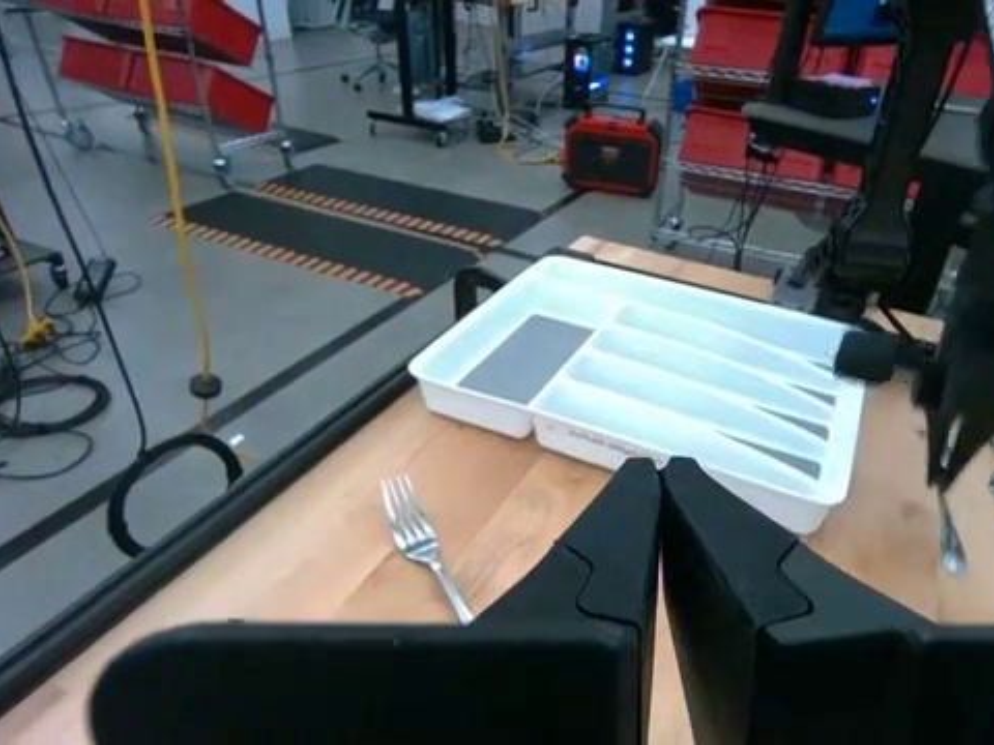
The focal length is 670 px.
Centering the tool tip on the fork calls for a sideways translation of 150 millimeters left.
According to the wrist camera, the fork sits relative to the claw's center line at 219 millimeters down.
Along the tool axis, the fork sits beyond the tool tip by 336 millimeters.
